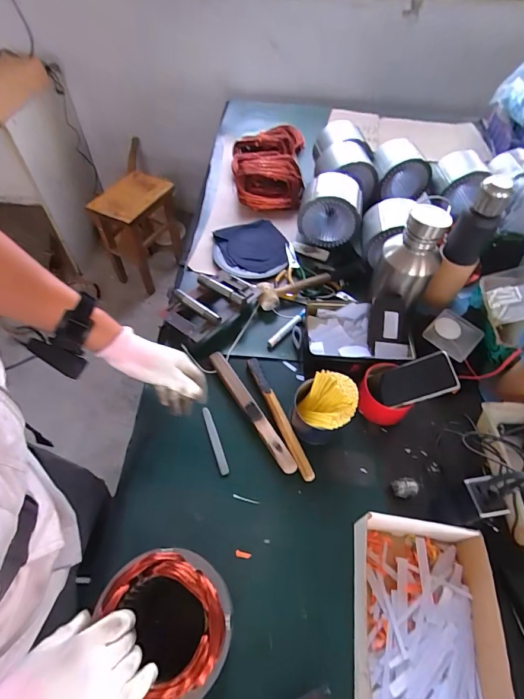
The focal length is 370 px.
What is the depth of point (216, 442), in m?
0.681
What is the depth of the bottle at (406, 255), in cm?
77.7
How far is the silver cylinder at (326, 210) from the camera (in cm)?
96.2
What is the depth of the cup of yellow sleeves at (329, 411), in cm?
67.7
